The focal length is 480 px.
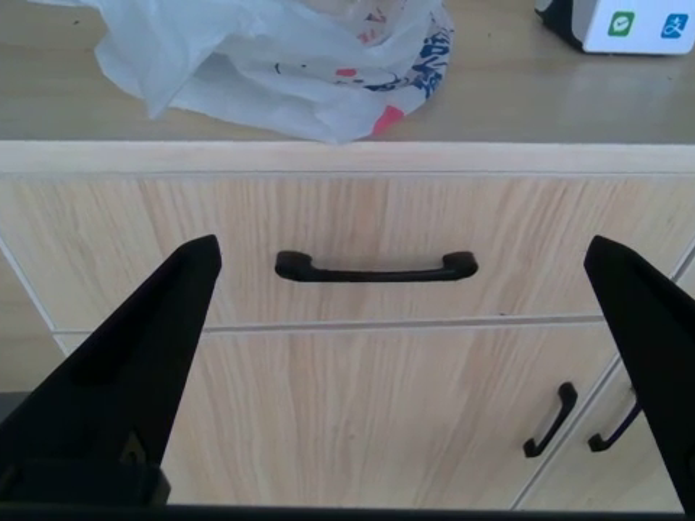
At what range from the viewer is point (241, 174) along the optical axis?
0.823ft

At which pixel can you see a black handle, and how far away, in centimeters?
(375,275), 28.7 centimeters

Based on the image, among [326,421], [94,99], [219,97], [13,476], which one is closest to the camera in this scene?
[13,476]

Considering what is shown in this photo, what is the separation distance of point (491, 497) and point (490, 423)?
172mm

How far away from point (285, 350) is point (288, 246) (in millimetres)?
99

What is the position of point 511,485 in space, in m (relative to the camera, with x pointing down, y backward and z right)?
(0.257, -0.521, 0.187)

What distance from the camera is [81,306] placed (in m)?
0.312

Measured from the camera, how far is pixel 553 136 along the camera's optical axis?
25.5 centimetres

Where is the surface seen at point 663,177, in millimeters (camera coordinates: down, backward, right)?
(-48, -261, 182)

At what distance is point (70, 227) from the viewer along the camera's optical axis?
0.889 feet

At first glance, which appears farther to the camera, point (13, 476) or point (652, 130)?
point (652, 130)

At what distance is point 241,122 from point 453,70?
15.3 cm

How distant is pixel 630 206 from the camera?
27.2 centimetres

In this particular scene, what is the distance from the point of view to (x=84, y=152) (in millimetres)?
245

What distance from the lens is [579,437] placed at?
1.498 feet

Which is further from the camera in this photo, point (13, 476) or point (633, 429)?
point (633, 429)

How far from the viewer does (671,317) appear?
90 millimetres

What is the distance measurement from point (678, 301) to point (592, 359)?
31.6 centimetres
